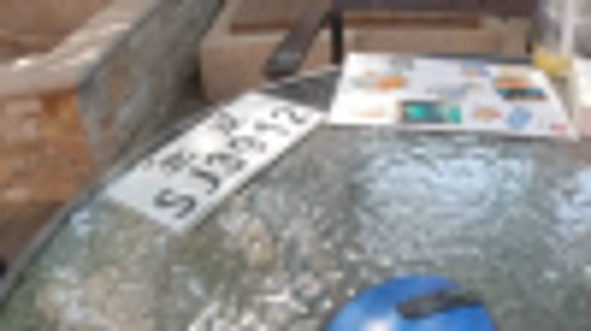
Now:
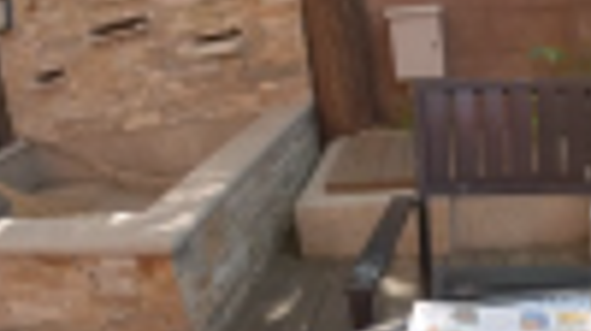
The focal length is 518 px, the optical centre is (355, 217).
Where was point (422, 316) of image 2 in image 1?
[356, 63]
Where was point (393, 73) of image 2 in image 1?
out of view
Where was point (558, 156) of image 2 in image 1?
out of view
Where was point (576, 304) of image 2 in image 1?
[513, 68]
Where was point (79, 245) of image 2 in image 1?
out of view
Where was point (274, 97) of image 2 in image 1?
out of view
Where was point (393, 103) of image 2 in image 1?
out of view
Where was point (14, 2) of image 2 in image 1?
out of view
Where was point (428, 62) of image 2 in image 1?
out of view
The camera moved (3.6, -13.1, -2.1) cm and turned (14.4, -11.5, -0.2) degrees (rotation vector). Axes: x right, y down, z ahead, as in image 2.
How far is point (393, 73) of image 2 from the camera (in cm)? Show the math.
Same point in image 1: out of view, so can't triangulate
Depth by eye ~ 320.1 cm
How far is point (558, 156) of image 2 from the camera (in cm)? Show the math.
Same point in image 1: out of view, so can't triangulate
Depth by eye ~ 108.6 cm
